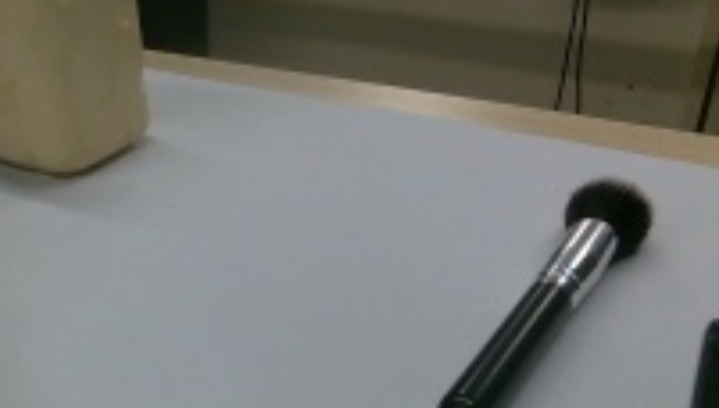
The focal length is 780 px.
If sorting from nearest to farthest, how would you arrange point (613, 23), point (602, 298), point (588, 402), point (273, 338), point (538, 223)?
1. point (588, 402)
2. point (273, 338)
3. point (602, 298)
4. point (538, 223)
5. point (613, 23)

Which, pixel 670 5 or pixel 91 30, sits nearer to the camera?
pixel 91 30

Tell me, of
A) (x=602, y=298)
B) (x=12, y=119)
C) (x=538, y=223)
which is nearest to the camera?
(x=602, y=298)

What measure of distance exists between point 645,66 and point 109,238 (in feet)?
4.295

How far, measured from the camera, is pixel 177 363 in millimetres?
272

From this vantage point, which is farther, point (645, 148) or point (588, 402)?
point (645, 148)

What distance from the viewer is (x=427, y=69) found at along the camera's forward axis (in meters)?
1.648

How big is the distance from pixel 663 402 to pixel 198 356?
0.157 m

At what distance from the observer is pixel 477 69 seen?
63.19 inches

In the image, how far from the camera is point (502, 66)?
1.581 m

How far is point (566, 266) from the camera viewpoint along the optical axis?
0.307 meters

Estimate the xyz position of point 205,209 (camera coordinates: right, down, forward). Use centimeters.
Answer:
(-7.7, 0.3, 38.4)

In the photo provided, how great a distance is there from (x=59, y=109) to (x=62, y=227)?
6.9 cm

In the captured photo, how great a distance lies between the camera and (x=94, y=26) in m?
0.401

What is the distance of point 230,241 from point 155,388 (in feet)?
0.348

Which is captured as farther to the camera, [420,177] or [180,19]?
[180,19]

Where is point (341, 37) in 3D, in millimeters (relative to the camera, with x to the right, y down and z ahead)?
(-46, -346, 1696)

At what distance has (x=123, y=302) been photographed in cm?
30.8

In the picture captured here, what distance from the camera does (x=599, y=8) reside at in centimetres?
147.7

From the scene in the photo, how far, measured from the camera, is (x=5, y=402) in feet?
0.820

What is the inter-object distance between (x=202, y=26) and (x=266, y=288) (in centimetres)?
119.5

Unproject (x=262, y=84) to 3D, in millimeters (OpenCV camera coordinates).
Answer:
(-78, -93, 620)

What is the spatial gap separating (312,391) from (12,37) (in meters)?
0.247
